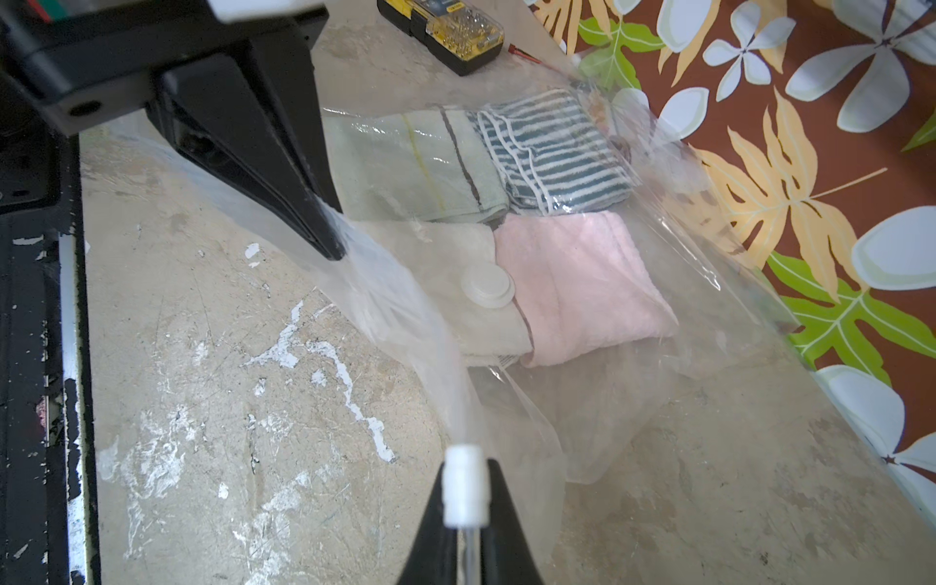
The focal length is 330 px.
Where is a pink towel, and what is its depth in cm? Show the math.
Position in the image: (590, 301)
Opposite edges: (568, 215), (600, 347)
Apparent size = √((600 - 568)² + (347 - 215)²) = 136 px
Physical size ≈ 15.1 cm
Depth = focal length × physical size / apparent size = 330 × 15.1 / 136 = 36.6 cm
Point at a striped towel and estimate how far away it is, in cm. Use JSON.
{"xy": [560, 167], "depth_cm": 42.5}
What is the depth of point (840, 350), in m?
0.43
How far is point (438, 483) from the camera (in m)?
0.08
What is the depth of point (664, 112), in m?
0.53
